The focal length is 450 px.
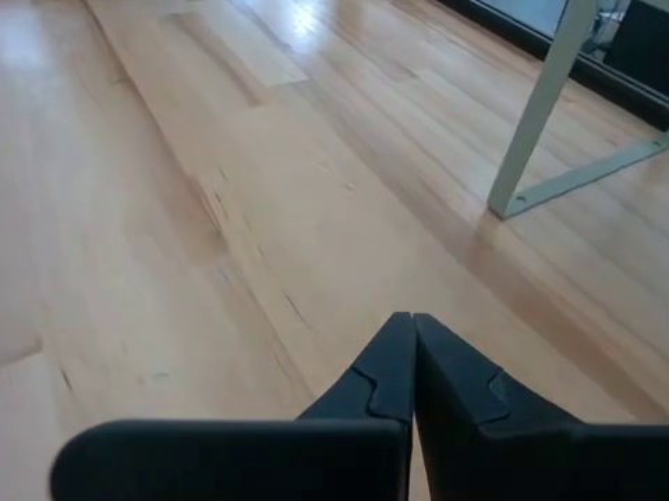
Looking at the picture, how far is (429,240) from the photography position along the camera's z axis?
0.876ft

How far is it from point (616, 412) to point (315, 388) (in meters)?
0.139

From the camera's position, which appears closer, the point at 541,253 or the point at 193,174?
the point at 541,253

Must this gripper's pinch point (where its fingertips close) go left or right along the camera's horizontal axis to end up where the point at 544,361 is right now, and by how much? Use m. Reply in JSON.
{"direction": "right", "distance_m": 0.083}

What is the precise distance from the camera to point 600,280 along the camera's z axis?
9.85 inches

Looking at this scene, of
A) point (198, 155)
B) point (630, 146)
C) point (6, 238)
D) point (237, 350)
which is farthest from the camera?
point (630, 146)

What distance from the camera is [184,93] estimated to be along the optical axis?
0.367 meters

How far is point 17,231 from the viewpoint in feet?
0.847

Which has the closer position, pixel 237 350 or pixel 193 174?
pixel 237 350

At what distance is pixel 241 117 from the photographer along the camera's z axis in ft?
1.143

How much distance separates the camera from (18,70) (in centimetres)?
37.7

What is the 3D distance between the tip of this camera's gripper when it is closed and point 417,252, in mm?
156

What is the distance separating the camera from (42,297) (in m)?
0.229

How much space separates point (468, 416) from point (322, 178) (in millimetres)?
254

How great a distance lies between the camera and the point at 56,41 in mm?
416

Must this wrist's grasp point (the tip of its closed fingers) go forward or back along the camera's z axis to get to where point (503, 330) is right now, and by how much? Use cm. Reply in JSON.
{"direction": "forward", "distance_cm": 11.7}

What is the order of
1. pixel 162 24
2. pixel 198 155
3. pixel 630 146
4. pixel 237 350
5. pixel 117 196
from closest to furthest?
pixel 237 350 < pixel 117 196 < pixel 198 155 < pixel 630 146 < pixel 162 24

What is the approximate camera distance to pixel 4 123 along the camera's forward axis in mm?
326

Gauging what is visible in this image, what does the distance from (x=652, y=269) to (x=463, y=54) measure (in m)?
0.301

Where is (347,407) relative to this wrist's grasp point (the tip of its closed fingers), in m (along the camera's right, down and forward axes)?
(-0.019, 0.002, -0.046)

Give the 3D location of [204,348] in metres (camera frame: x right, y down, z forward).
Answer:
(-0.059, 0.045, 0.212)

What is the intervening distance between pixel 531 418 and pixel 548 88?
0.205 metres

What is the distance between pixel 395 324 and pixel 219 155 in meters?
0.251

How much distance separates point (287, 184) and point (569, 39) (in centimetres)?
17.8

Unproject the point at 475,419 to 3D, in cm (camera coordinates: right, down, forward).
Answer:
(1.9, 2.3, 5.9)

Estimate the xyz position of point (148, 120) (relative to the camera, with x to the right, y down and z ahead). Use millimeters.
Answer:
(-134, -94, 339)

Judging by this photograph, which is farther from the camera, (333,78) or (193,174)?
(333,78)
